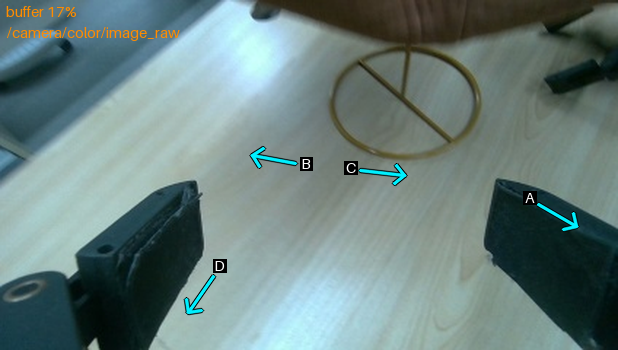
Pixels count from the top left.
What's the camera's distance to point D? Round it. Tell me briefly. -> It's 27 cm away.
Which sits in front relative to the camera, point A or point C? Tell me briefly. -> Looks like point A.
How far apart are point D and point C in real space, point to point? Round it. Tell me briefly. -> About 23 cm, straight-line.
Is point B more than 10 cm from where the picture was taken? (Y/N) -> Y
